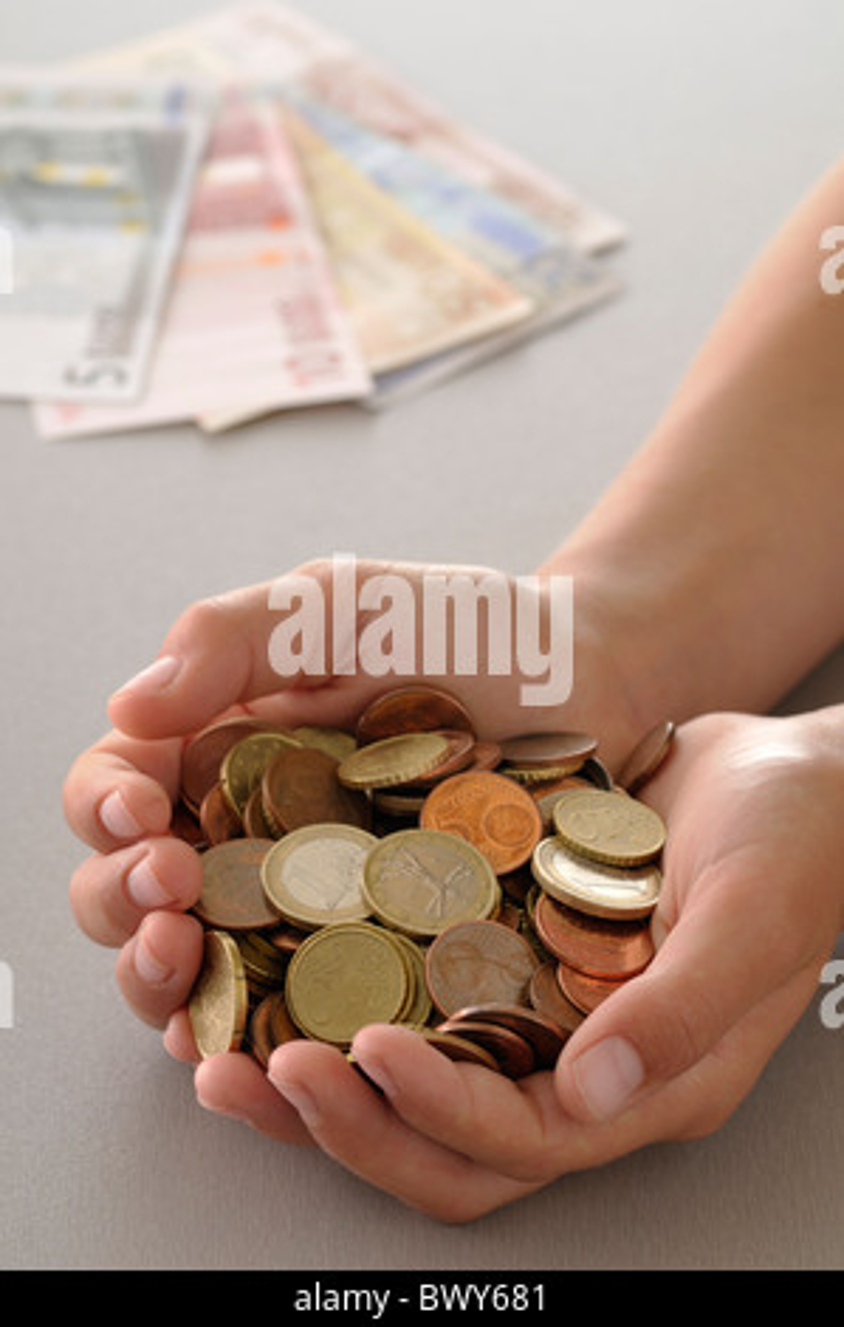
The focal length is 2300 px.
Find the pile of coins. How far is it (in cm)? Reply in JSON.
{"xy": [416, 879], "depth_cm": 41.3}
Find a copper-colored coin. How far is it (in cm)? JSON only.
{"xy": [520, 1026], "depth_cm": 37.7}
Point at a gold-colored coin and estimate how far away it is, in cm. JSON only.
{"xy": [427, 882], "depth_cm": 41.2}
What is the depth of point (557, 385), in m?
0.603
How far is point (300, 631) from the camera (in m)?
0.435
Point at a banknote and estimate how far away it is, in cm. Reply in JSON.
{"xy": [241, 295], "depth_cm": 63.3}
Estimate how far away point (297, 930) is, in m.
0.407
